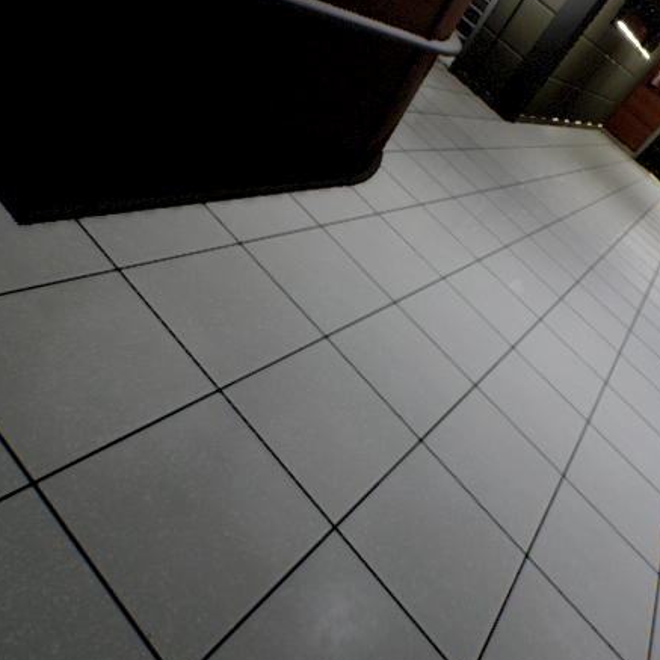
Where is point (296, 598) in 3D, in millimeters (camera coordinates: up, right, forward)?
(-631, -75, 1103)

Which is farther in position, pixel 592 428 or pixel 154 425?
pixel 592 428

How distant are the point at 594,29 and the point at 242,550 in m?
7.08

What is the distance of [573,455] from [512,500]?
0.54 m

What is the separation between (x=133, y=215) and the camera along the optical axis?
1722mm

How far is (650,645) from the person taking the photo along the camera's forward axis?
1.50m

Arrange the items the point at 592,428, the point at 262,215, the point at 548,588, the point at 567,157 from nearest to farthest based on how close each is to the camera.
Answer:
the point at 548,588, the point at 262,215, the point at 592,428, the point at 567,157

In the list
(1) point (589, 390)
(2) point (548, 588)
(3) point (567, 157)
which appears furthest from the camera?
(3) point (567, 157)

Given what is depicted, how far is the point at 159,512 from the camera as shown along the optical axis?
3.60 feet

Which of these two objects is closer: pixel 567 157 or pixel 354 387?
pixel 354 387

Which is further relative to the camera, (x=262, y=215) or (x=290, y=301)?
(x=262, y=215)

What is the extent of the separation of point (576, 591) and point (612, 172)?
804 cm

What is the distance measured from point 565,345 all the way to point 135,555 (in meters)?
2.46

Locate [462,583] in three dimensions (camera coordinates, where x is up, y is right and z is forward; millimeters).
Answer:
(-732, 385, 1333)

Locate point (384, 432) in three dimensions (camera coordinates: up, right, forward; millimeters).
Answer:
(-346, 185, 1585)

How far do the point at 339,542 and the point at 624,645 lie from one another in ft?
3.43

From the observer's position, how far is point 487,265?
290cm

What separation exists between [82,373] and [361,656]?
3.15 ft

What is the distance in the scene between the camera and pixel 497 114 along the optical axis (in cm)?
608

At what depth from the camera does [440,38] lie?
2.29 metres

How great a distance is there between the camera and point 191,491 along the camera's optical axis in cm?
116

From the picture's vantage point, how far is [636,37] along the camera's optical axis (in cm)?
709

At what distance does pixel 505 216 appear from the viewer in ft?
12.0
